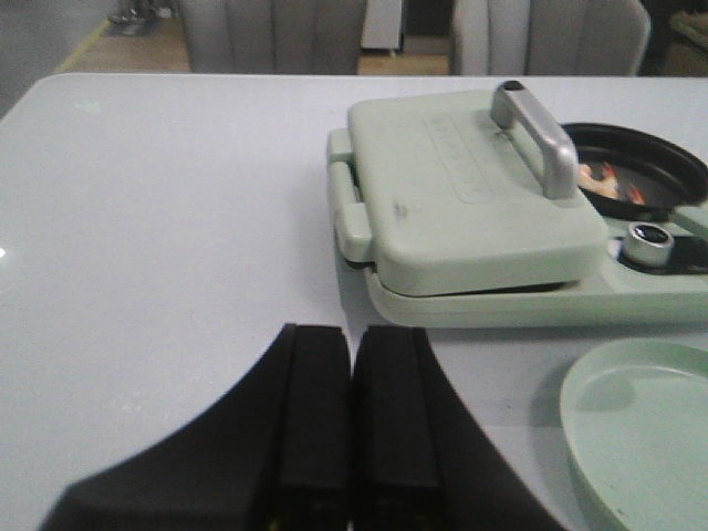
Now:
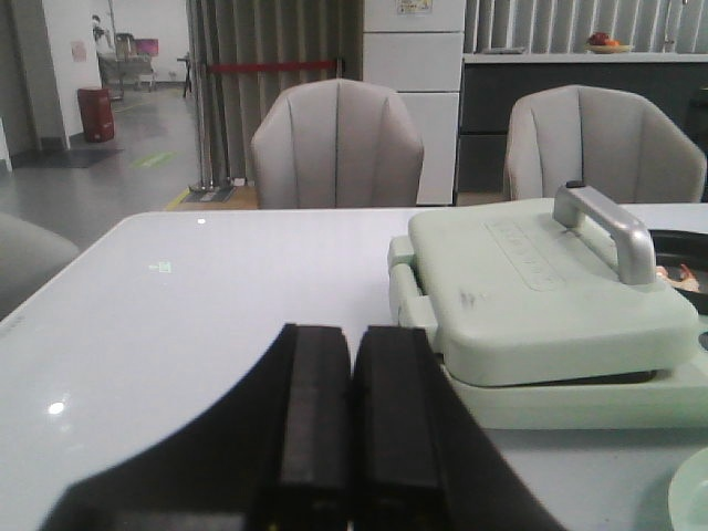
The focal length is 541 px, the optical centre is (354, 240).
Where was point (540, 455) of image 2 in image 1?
[457, 346]
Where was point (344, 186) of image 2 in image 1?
[282, 32]
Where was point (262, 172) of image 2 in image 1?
[190, 13]
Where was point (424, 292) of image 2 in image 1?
[360, 196]
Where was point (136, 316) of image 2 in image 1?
[65, 206]
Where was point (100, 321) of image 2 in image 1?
[26, 211]
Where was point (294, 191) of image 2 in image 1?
[227, 36]
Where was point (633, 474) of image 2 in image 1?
[533, 362]
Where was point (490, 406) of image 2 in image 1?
[416, 312]
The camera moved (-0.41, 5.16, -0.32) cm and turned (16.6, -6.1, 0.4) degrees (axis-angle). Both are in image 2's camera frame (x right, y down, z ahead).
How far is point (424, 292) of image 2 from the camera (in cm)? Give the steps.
In image 1: (360, 196)
Lens distortion: small
With the camera's turn undone = (360, 196) rotated by (-16.6, 6.1, -0.4) degrees = (419, 355)
Shift in y = 355 - 292 = 63 px
Pixels from centre = 355 - 240 = 115 px
Depth = (focal length · move down - pixels from centre · move ahead) / shift = (541 · 5.16 - 115 · (-0.32)) / 63 = (2791.56 - (-36.8)) / 63 = 2828.36 / 63 = 44.9 cm
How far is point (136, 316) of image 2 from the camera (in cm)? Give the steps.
In image 1: (65, 206)
Lens distortion: small
With the camera's turn undone = (65, 206) rotated by (-16.6, 6.1, -0.4) degrees = (130, 365)
Shift in y = 365 - 316 = 49 px
Pixels from centre = 365 - 240 = 125 px
Depth = (focal length · move down - pixels from centre · move ahead) / shift = (541 · 5.16 - 125 · (-0.32)) / 49 = (2791.56 - (-40)) / 49 = 2831.56 / 49 = 57.8 cm
